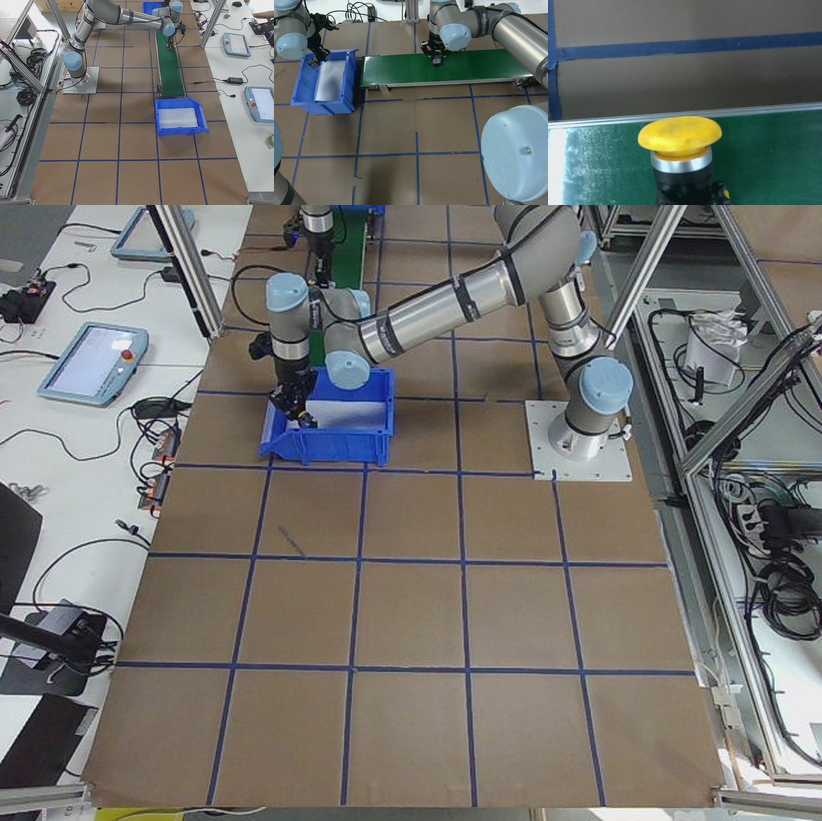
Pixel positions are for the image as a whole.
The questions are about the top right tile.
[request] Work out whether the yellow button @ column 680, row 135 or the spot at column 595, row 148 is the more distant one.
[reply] the spot at column 595, row 148
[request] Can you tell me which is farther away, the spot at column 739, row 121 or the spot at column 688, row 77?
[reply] the spot at column 688, row 77
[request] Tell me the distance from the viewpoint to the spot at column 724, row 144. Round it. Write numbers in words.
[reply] seven inches
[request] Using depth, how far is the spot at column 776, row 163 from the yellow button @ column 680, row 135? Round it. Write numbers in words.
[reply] three inches
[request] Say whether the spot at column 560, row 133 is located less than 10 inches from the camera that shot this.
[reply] yes
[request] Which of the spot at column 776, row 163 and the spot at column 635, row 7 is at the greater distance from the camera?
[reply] the spot at column 635, row 7
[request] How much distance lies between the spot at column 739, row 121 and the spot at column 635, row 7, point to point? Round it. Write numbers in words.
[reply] five inches
